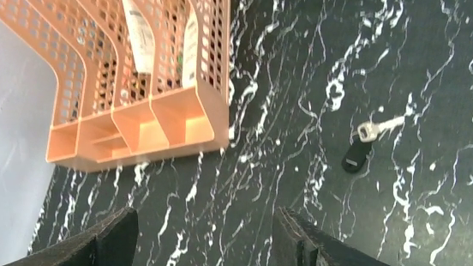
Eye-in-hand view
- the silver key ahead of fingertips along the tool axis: 22 centimeters
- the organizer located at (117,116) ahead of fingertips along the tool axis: 33 centimeters
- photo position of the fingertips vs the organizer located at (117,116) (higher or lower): lower
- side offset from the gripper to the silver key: 19 centimeters to the right
